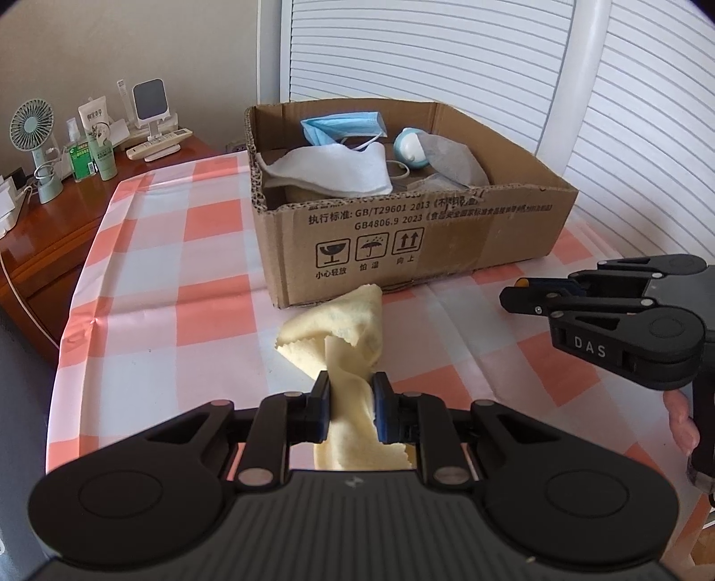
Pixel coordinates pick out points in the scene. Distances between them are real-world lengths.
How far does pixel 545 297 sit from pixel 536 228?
9.2 centimetres

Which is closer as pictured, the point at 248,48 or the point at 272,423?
the point at 272,423

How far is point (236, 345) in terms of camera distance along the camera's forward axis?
7.82 inches

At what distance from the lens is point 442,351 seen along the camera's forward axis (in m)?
0.206

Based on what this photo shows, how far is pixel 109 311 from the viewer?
200 mm

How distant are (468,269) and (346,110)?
0.253m

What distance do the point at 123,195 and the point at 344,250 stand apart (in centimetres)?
31.4

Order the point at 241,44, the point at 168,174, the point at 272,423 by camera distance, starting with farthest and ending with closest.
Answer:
1. the point at 241,44
2. the point at 168,174
3. the point at 272,423

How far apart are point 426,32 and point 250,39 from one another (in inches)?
20.89

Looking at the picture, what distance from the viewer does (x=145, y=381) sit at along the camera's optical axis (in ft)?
0.567

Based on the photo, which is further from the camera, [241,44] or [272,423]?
[241,44]

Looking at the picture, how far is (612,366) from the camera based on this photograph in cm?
11.3

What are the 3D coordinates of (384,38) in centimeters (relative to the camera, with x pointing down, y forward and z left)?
(-53.6, 52.4, -6.1)

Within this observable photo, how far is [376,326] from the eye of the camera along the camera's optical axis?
0.169 meters

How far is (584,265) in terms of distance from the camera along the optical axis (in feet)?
0.917

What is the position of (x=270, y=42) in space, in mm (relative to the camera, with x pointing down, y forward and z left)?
(-730, 713, 236)

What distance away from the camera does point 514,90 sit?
413 millimetres

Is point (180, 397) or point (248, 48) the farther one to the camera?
point (248, 48)

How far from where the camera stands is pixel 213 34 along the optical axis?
60.4 centimetres

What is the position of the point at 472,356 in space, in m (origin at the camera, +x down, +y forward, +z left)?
(0.036, 0.204, -0.076)

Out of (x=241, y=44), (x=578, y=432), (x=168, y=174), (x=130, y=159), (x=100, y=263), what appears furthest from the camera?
(x=241, y=44)

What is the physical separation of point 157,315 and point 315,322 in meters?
0.123

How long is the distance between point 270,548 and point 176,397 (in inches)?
6.25
